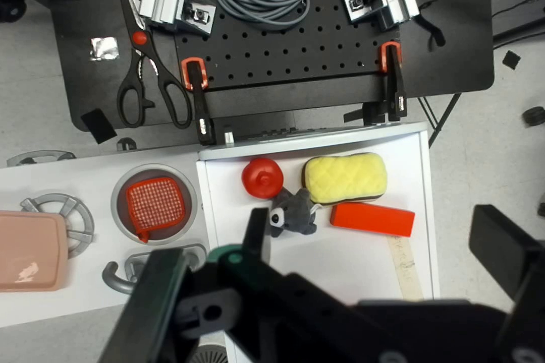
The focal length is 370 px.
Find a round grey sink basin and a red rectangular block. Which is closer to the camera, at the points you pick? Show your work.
Round grey sink basin: at (120, 206), depth ~ 72.4 cm
Red rectangular block: at (372, 218), depth ~ 40.5 cm
Depths: 40.5 < 72.4
Answer: red rectangular block
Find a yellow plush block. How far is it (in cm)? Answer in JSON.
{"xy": [345, 176], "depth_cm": 36.0}
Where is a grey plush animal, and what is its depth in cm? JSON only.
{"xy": [298, 211], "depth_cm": 35.1}
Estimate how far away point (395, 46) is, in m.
0.52
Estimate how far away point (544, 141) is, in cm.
142.5
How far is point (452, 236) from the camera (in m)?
1.39
